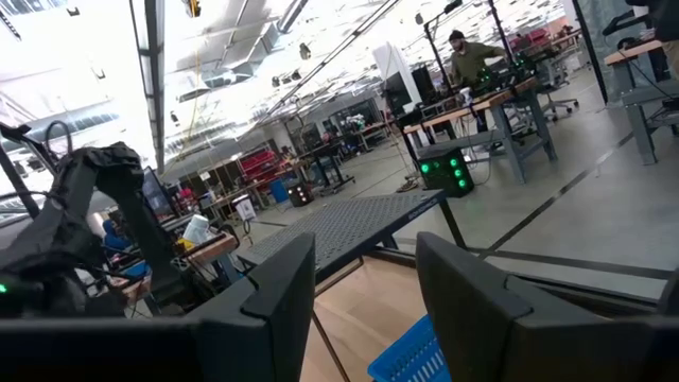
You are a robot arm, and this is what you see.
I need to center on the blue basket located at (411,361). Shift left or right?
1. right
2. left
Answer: 1.
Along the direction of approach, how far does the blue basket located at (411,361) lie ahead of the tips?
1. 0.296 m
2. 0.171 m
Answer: 2.
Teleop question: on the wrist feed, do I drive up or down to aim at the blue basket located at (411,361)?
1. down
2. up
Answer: 1.
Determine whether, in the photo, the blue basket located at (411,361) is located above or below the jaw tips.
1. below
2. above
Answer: 1.
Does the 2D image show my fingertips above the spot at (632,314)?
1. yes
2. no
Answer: 1.
